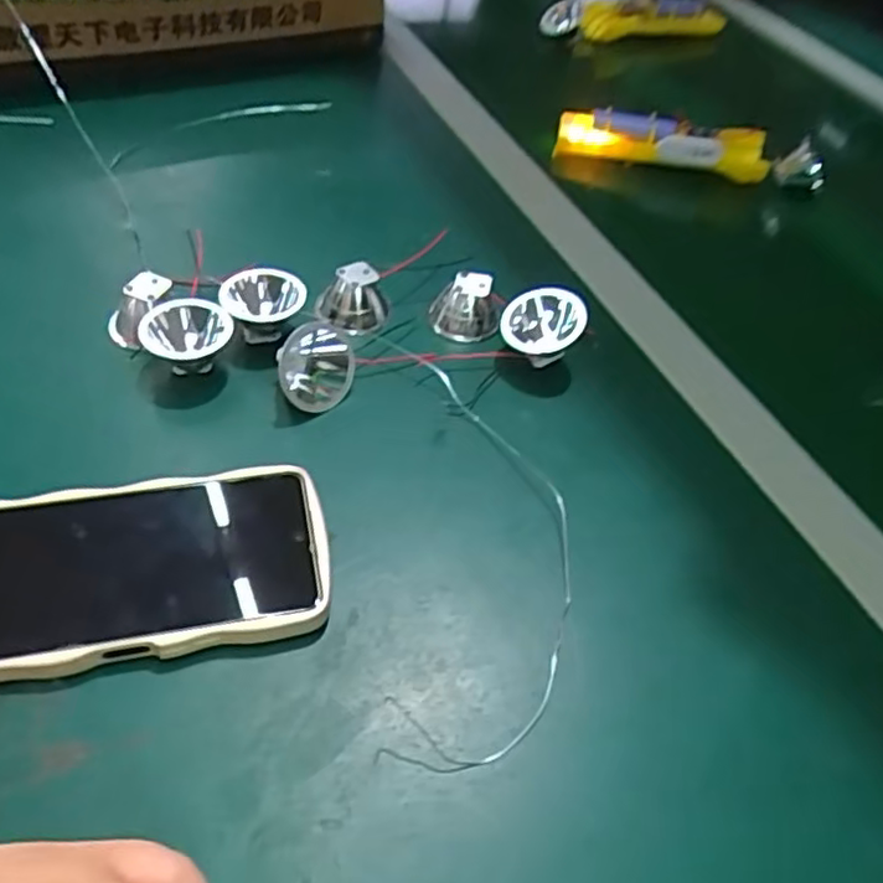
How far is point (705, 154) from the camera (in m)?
0.592
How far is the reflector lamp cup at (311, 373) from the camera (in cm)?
40.0
